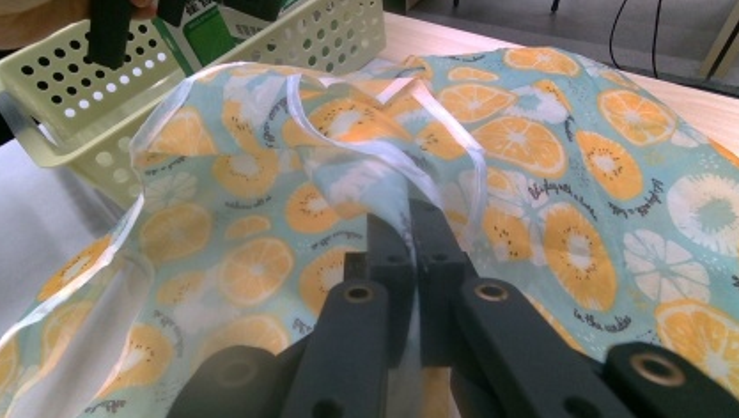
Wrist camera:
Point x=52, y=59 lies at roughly 34.1 cm from the camera.
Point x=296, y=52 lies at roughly 29.8 cm from the camera.
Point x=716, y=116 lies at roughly 27.6 cm from the camera.
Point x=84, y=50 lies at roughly 35.4 cm from the camera.
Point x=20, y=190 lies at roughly 34.5 cm from the camera.
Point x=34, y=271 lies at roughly 28.1 cm from the camera.
